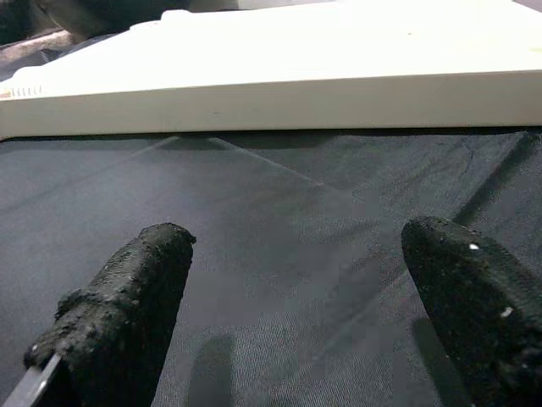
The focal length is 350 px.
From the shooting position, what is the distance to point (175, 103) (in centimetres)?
26.4

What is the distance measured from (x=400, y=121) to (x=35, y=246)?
0.231 meters

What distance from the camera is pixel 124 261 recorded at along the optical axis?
7.2cm

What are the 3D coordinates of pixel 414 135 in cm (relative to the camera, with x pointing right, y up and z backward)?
(9.1, 4.6, -22.7)

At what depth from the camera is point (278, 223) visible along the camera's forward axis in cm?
17.7

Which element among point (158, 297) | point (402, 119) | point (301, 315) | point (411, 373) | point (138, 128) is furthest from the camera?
point (138, 128)

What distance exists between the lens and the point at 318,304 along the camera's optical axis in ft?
0.448

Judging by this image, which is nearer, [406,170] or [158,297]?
[158,297]

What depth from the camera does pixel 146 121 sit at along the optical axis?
0.278 m

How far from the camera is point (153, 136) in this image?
0.280 meters

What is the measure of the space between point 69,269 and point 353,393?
144 millimetres

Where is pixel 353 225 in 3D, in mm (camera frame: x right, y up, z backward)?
(38, -10, -168)

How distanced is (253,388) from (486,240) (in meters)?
0.084

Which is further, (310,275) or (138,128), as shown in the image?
(138,128)

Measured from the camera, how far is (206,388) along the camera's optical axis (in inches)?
4.59

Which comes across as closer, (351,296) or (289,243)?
(351,296)

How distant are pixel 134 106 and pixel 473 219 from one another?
0.815 feet

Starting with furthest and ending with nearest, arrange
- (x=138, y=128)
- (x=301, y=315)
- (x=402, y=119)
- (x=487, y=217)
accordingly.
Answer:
(x=138, y=128), (x=402, y=119), (x=487, y=217), (x=301, y=315)

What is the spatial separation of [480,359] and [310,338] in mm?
66

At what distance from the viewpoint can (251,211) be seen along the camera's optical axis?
0.188 metres

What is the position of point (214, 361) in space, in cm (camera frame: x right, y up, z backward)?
(-2.2, -5.6, -12.4)

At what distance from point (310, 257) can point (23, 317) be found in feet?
0.423

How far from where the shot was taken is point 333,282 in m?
0.144
